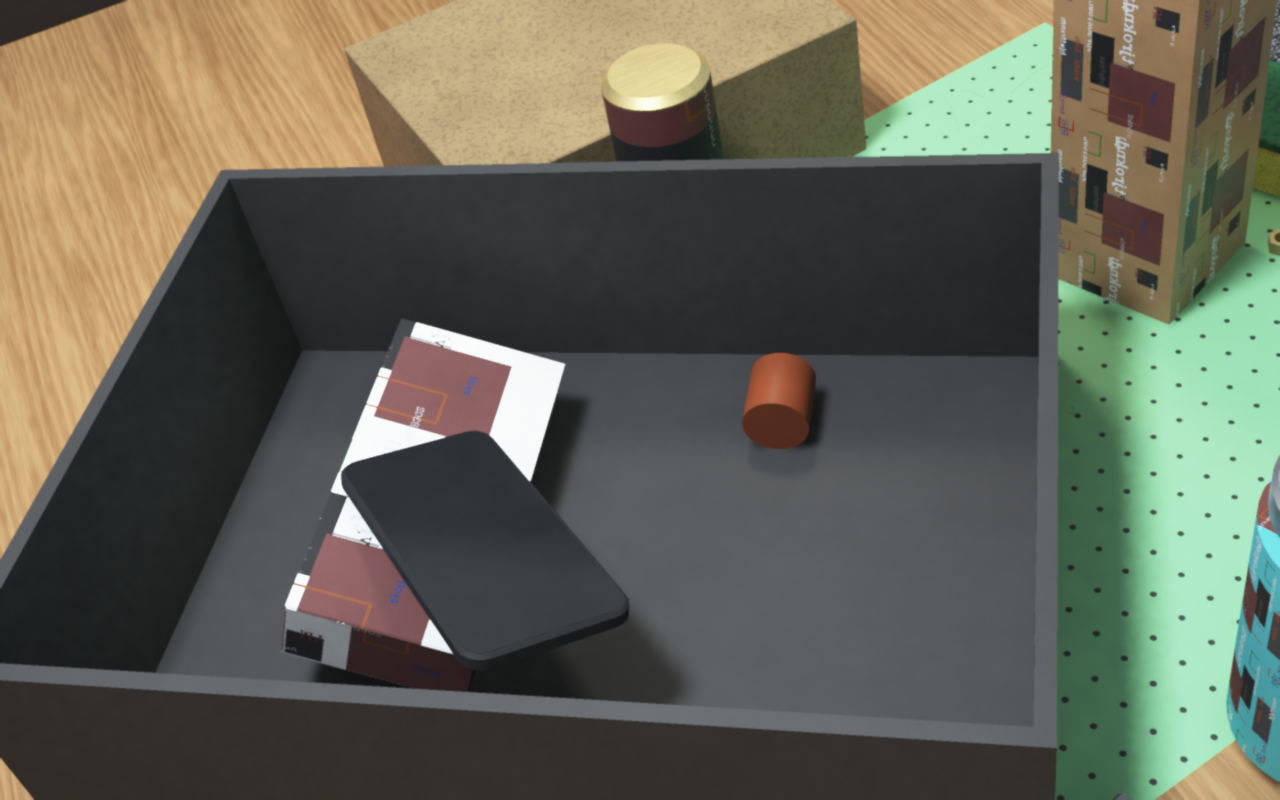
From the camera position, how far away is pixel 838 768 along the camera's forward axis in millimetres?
531

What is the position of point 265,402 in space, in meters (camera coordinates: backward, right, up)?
(-0.832, -0.193, -0.001)

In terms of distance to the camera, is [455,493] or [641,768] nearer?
[641,768]

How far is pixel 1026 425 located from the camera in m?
0.751

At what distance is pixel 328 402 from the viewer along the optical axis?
0.840 meters

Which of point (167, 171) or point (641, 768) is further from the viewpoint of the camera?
point (167, 171)

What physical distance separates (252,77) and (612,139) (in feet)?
1.289

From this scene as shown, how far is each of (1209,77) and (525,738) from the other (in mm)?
409

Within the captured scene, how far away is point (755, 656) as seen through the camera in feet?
2.247

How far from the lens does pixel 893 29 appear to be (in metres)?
1.002

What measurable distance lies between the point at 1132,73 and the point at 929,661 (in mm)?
270

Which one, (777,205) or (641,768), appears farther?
(777,205)

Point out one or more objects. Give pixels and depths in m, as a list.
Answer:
- cylinder [779,401]: 0.745 m

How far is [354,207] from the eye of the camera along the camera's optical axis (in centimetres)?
79.0

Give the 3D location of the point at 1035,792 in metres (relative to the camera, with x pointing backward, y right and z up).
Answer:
(-0.520, 0.127, -0.126)

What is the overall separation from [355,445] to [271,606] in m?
0.090

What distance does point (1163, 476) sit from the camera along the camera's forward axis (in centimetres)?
72.1

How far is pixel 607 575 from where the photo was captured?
641mm
